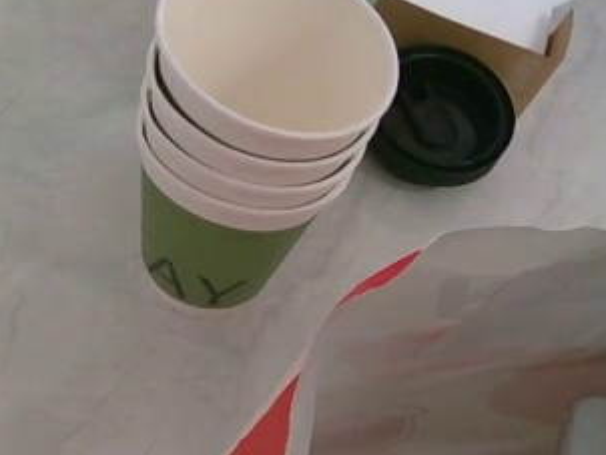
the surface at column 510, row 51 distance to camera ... 48.9 cm
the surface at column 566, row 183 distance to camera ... 52.2 cm
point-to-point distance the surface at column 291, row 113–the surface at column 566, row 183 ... 25.5 cm
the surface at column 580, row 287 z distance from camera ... 17.0 cm
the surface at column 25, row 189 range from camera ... 40.4 cm
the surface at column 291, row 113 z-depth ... 33.7 cm
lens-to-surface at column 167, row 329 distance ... 38.2 cm
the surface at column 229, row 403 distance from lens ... 37.0 cm
